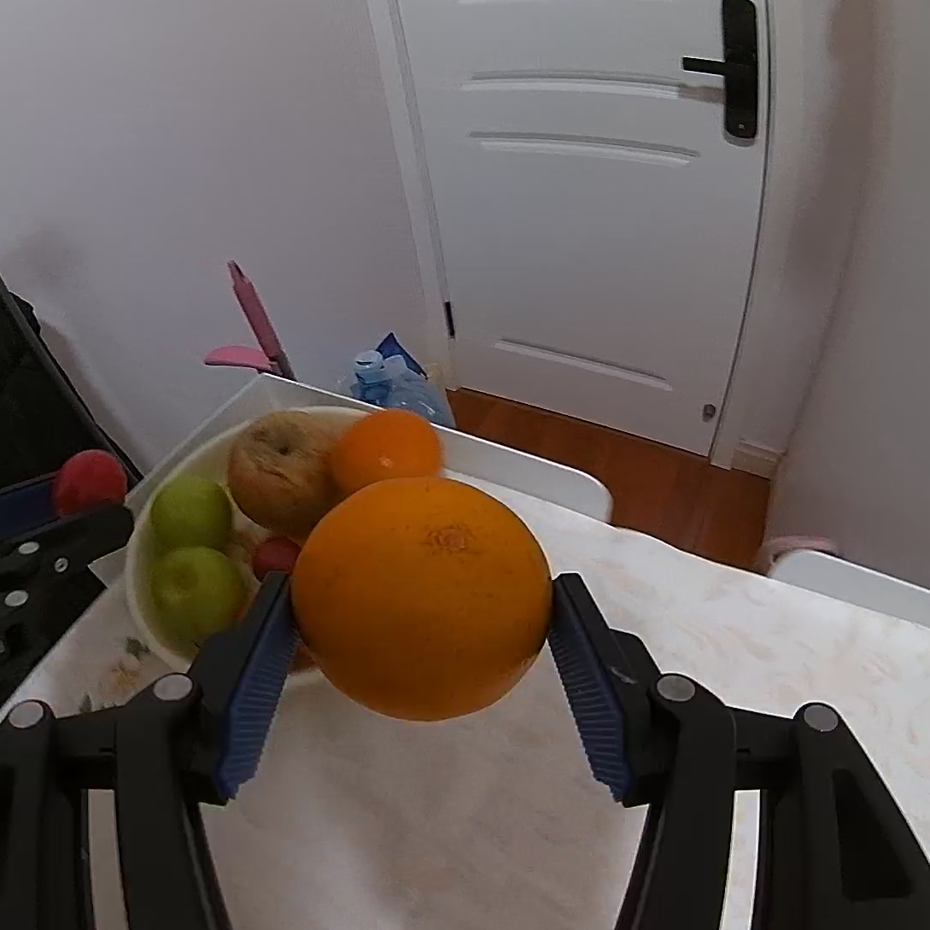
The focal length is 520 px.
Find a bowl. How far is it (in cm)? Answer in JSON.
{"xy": [206, 459], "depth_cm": 34.7}
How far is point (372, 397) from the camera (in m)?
0.967
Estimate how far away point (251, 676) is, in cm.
7.9
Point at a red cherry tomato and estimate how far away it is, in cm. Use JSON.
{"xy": [92, 479], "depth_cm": 17.5}
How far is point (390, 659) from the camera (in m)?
0.095
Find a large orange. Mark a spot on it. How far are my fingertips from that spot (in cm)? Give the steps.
Where the fingertips would meet: at (424, 594), depth ≈ 12.9 cm
Large orange: at (419, 583), depth ≈ 9.7 cm
Ahead = object depth - fingertip depth = 9.7 - 12.9 = -3.2 cm
Right of the fingertips ≈ -0.1 cm
Down from the fingertips ≈ -1.1 cm
Distance = sqrt(ahead^2 + right^2 + down^2) = sqrt((-3.2)^2 + (-0.1)^2 + (-1.1)^2) = 3.4 cm
